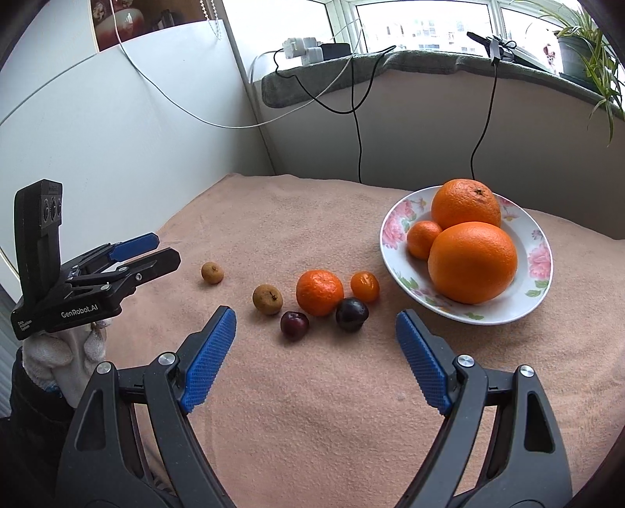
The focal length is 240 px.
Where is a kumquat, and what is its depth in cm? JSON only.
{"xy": [364, 286], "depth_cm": 19.5}
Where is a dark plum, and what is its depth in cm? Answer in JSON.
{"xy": [352, 313], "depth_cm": 17.5}
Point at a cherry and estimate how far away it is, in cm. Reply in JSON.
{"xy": [294, 323], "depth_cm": 18.7}
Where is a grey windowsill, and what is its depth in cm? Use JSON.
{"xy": [391, 67], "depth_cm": 29.7}
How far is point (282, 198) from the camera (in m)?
0.365
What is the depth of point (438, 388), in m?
0.062
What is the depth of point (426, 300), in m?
0.156
